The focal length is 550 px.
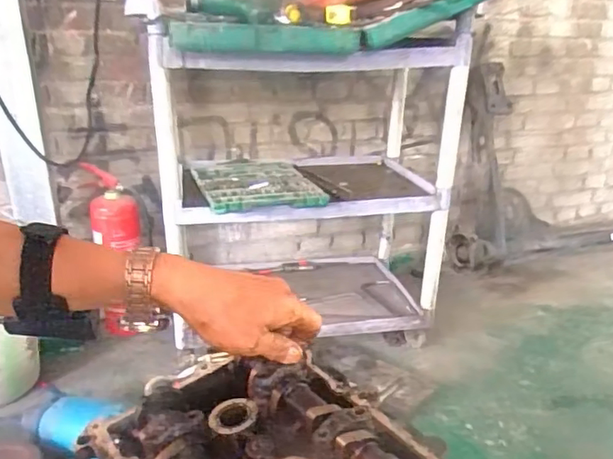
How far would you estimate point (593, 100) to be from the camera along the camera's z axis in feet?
7.097

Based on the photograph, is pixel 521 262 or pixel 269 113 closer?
pixel 269 113

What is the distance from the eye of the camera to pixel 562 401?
4.335ft

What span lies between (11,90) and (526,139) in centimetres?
168.8

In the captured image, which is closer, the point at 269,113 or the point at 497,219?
the point at 269,113

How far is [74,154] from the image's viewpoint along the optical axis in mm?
1538

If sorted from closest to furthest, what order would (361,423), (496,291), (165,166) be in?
1. (361,423)
2. (165,166)
3. (496,291)

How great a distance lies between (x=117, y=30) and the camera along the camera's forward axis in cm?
144.1

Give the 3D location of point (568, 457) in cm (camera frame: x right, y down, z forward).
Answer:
(56.0, 48.9, 113.1)

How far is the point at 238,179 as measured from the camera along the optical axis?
135.2 cm

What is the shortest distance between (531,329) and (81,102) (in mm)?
1442

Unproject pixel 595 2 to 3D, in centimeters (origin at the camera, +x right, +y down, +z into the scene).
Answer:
(99.5, -77.0, 202.2)

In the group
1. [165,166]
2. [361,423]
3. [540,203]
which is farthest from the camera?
[540,203]

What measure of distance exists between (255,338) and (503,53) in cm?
184.1

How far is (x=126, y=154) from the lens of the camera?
154.0cm

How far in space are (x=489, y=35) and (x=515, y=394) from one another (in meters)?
1.185

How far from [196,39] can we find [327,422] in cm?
86.9

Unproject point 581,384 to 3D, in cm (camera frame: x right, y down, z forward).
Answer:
(70.2, 40.1, 137.6)

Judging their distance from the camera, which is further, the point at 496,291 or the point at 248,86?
the point at 496,291

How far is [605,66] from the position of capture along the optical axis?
2.124 meters

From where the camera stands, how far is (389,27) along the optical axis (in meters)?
1.127

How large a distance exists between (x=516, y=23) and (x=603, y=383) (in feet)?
3.968

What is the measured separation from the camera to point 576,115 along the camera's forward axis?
216.0cm
